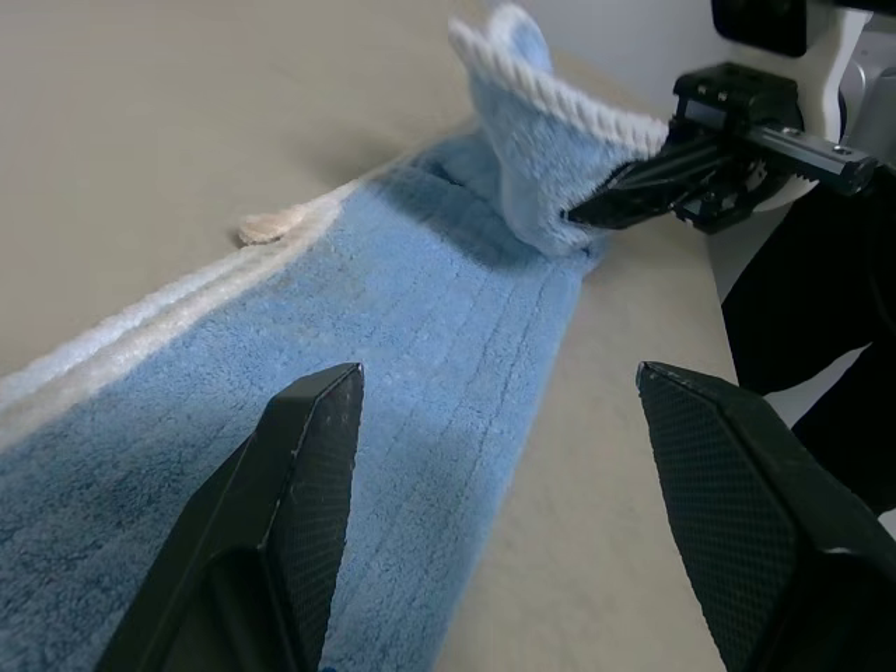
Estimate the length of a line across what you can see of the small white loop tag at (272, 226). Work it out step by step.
Actual size ≈ 2.4 cm
Edge pixels: (237, 234), (303, 219)
Size in pixels = √((303 − 237)² + (234 − 219)²) = 68 px
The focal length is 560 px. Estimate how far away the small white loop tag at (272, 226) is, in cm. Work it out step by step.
Distance = focal length × actual size ÷ size in pixels = 560 × 2.4 ÷ 68 = 19.8 cm
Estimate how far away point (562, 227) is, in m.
0.214
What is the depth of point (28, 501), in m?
0.105
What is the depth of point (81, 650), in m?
0.092
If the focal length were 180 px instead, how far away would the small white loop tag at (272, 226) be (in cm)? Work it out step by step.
Distance = focal length × actual size ÷ size in pixels = 180 × 2.4 ÷ 68 = 6.4 cm
